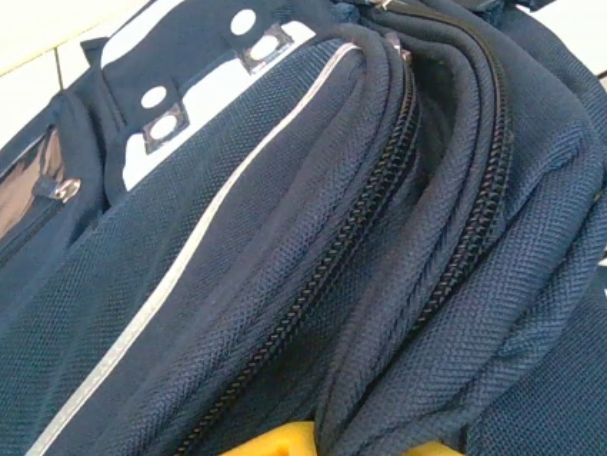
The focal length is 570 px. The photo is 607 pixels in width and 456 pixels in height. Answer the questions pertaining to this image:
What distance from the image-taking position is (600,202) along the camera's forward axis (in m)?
0.099

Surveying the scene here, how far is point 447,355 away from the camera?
0.269ft

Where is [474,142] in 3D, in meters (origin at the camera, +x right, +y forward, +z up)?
(0.032, 0.103, 0.016)

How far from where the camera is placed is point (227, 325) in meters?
0.109

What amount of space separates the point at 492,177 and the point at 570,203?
0.045 ft

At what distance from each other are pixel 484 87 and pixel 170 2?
0.969 feet

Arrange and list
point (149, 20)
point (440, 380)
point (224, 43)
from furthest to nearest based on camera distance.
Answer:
point (149, 20), point (224, 43), point (440, 380)

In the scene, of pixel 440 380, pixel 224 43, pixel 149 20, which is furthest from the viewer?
pixel 149 20

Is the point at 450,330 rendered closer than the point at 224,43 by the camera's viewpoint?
Yes

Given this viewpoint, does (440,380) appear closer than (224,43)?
Yes

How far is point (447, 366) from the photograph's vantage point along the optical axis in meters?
0.081

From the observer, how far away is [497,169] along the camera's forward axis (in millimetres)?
98

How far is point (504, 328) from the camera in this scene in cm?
8.5

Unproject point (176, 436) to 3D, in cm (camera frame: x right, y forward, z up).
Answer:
(-2.4, 10.8, -4.0)

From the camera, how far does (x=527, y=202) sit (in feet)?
0.319

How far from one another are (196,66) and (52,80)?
25.4cm

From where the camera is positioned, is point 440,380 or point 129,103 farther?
point 129,103

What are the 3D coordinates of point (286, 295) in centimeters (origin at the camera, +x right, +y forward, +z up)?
(-0.3, 11.2, -1.3)

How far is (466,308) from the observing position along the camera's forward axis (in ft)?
0.283

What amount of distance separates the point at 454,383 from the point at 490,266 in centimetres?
2.1

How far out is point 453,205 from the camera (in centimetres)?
9.7

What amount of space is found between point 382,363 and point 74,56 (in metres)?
0.507

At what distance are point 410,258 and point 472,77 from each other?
4.7 centimetres
